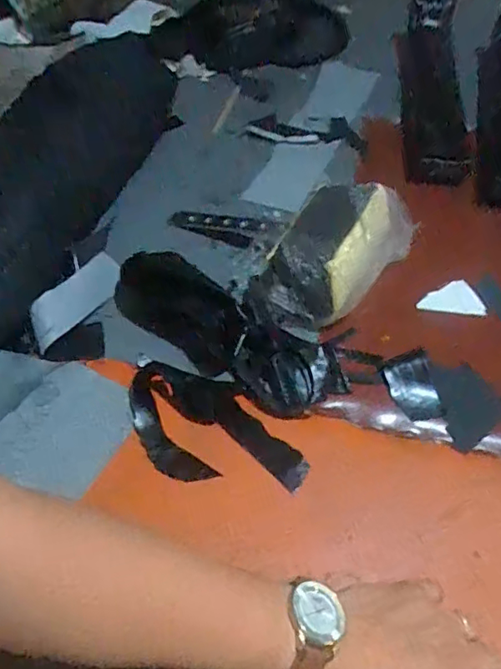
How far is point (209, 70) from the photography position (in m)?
1.116

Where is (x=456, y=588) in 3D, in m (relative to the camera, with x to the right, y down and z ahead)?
(0.194, 0.240, 0.497)

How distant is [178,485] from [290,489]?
0.121 meters

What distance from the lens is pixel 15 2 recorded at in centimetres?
107.9

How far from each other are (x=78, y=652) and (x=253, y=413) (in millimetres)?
371

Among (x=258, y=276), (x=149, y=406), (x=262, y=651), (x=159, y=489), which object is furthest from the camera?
(x=258, y=276)

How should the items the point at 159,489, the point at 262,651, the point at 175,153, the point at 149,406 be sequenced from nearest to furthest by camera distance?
the point at 262,651 < the point at 159,489 < the point at 149,406 < the point at 175,153

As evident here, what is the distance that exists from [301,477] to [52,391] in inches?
11.86

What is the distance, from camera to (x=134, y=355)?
0.666 m

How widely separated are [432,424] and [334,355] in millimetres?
141

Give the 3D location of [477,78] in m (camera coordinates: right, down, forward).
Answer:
(0.554, -0.627, 1.306)

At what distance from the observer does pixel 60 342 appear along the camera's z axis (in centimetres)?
67.2

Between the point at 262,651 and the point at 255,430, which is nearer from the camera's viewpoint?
the point at 262,651

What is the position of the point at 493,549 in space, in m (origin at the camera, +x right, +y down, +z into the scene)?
(0.240, 0.212, 0.520)

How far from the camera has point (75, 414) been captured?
60.1 cm

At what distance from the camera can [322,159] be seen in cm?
103.7

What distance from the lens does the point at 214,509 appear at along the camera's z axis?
21.63 inches

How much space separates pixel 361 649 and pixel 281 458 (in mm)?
260

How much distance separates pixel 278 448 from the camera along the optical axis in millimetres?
592

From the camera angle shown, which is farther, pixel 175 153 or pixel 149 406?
pixel 175 153

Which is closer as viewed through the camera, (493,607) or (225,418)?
(493,607)

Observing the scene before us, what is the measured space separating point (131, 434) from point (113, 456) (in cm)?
3.0

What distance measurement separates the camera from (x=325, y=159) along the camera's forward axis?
1.040 meters
